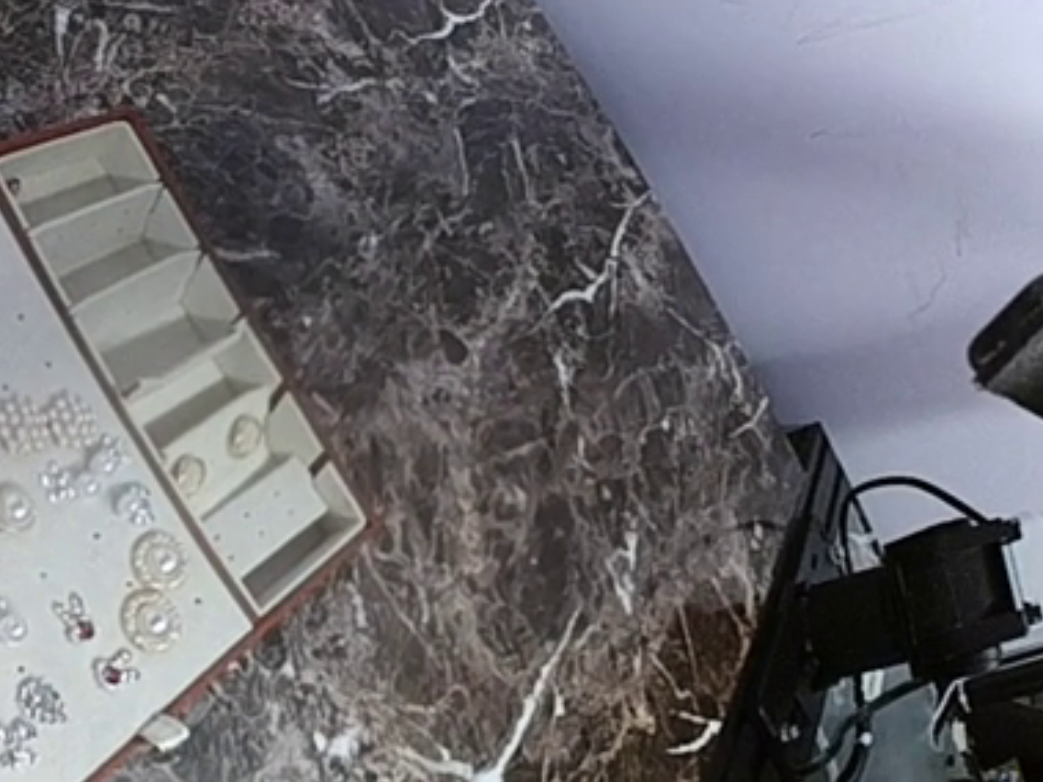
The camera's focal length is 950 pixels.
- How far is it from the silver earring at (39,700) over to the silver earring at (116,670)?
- Roughly 0.022 m.
